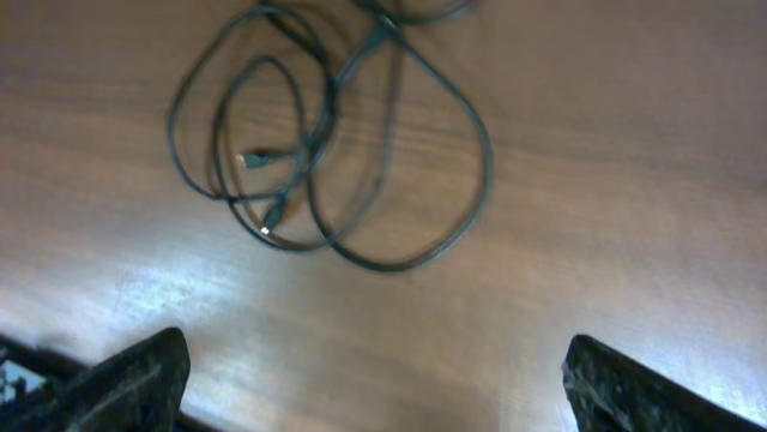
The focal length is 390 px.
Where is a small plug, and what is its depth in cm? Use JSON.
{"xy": [272, 216], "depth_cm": 37.2}
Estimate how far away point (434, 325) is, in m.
0.324
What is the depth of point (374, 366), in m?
0.344
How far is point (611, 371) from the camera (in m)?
0.078
